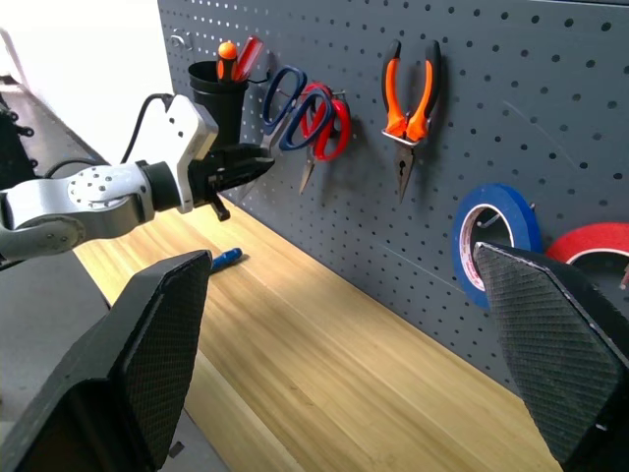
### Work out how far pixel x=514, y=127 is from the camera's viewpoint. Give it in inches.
13.5 in

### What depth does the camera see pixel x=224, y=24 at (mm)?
581 mm

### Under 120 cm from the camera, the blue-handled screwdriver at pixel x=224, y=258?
yes

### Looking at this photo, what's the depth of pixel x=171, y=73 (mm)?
773 mm

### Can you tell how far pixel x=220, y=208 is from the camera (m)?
0.439 m

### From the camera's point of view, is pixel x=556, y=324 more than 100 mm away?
no

